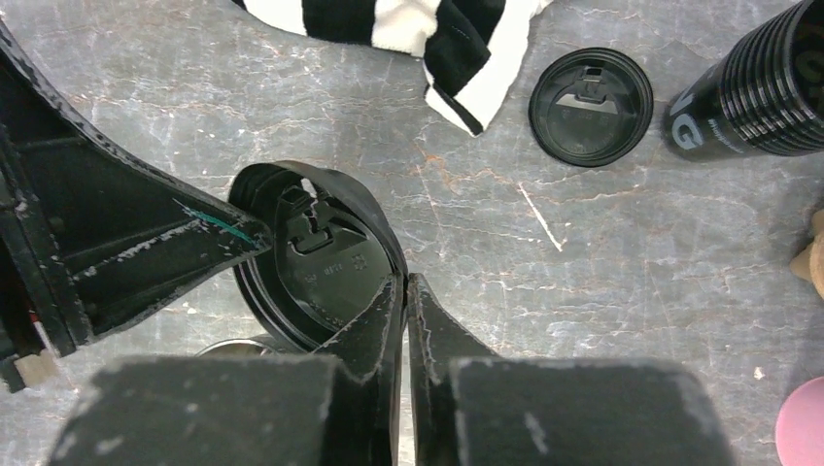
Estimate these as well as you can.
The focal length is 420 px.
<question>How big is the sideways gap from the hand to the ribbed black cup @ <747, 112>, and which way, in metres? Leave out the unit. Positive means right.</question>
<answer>0.209</answer>
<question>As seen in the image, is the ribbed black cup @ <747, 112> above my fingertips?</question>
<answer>yes</answer>
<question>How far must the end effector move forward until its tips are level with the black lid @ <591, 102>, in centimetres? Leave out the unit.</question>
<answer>21.5</answer>
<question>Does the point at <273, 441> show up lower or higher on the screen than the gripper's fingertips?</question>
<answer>lower</answer>
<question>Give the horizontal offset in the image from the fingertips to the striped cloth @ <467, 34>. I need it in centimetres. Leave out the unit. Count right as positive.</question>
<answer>4.6</answer>
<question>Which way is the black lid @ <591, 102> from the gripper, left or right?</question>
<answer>right</answer>
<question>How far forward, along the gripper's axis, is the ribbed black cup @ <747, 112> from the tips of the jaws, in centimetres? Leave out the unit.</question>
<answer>13.8</answer>
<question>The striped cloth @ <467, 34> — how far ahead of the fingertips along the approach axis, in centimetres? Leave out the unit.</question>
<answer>24.2</answer>
